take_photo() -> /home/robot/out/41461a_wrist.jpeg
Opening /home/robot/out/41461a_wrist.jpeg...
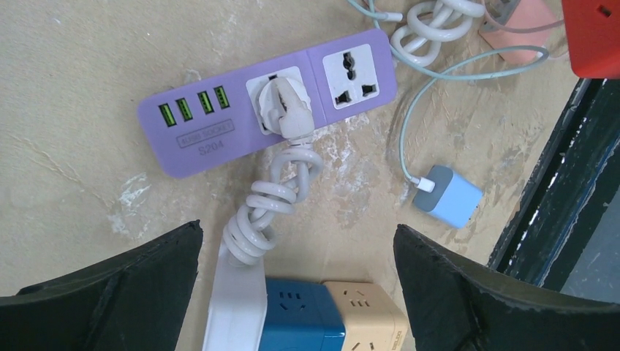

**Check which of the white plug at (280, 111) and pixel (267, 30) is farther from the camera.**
pixel (267, 30)

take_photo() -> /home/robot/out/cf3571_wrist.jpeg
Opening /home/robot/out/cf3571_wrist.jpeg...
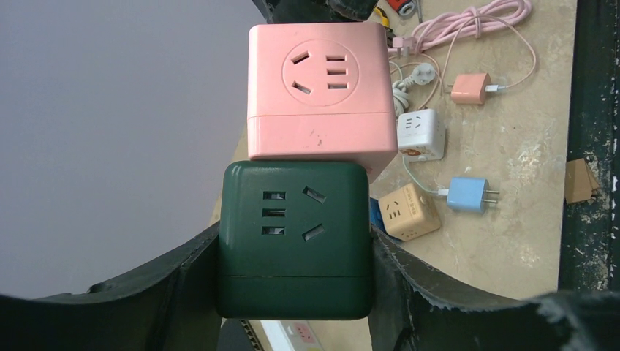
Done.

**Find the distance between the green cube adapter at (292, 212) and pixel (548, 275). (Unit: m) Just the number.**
0.360

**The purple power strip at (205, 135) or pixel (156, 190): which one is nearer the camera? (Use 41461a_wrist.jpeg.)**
purple power strip at (205, 135)

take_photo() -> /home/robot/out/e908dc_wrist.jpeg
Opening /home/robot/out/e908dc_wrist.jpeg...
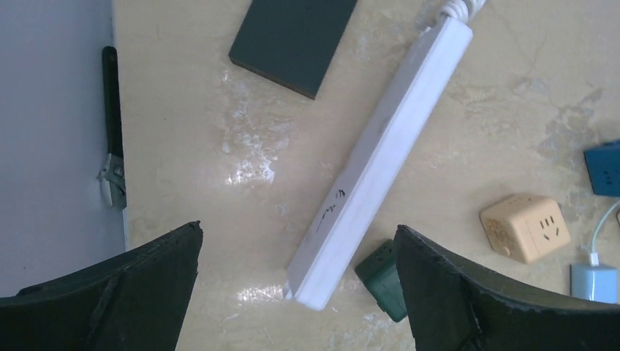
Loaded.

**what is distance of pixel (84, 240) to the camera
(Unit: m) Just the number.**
0.316

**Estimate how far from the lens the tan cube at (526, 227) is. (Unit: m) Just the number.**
0.321

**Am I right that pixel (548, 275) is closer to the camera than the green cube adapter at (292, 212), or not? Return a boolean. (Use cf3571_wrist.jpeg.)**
False

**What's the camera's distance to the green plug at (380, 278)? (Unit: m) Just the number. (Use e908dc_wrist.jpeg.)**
0.308

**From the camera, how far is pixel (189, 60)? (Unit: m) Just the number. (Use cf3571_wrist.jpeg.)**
0.740

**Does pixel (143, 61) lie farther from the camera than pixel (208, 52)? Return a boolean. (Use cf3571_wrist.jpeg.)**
False

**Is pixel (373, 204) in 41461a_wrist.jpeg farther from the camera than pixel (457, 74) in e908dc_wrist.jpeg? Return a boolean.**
False

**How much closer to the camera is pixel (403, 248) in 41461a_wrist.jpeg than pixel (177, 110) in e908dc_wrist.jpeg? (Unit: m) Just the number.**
0.207

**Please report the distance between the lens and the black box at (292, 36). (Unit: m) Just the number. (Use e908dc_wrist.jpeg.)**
0.326

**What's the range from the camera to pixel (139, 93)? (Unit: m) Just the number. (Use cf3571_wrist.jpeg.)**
0.659

